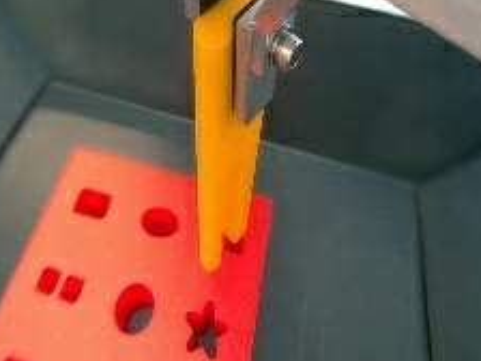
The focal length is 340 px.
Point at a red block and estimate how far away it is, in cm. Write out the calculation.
Position in the image: (110, 319)
Edges: (9, 287), (253, 321)
Span in pixels = sqrt((253 - 9)^2 + (321 - 287)^2) = 246 px
Physical span ≈ 22.6 cm
Depth = focal length * physical span / span in pixels = 340 * 22.6 / 246 = 31.2 cm
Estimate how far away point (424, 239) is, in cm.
37.8
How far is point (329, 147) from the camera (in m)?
0.43
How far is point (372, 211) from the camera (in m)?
0.40
